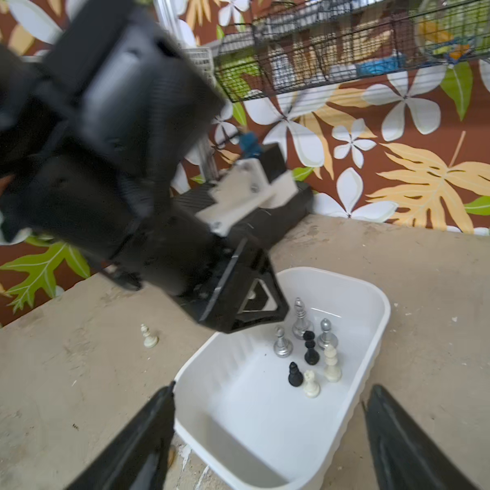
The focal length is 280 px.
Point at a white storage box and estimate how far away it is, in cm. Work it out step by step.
Pixel: (261, 433)
Endpoints: (205, 343), (354, 408)
Size in the image = √((354 - 205)² + (408 - 343)²) = 163 px
Real size ≈ 16.7 cm
Distance from the camera = focal length × real size / size in the image = 280 × 16.7 / 163 = 28.7 cm
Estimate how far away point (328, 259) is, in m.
0.525
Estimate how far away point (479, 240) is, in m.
0.490
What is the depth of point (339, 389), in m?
0.307
